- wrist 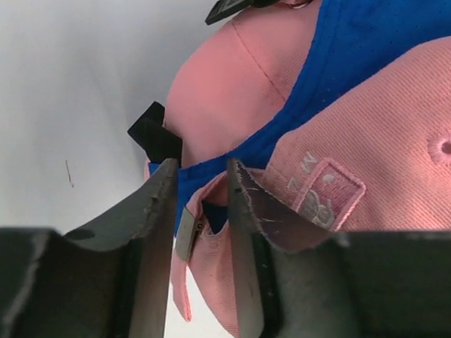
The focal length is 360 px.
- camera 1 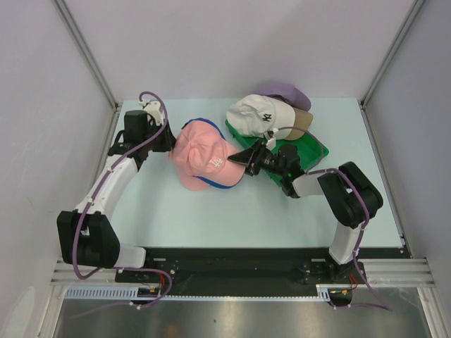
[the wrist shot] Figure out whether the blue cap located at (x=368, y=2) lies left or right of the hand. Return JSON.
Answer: {"answer": "right"}
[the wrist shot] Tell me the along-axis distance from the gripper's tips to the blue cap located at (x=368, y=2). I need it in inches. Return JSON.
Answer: {"answer_in": 1.5}
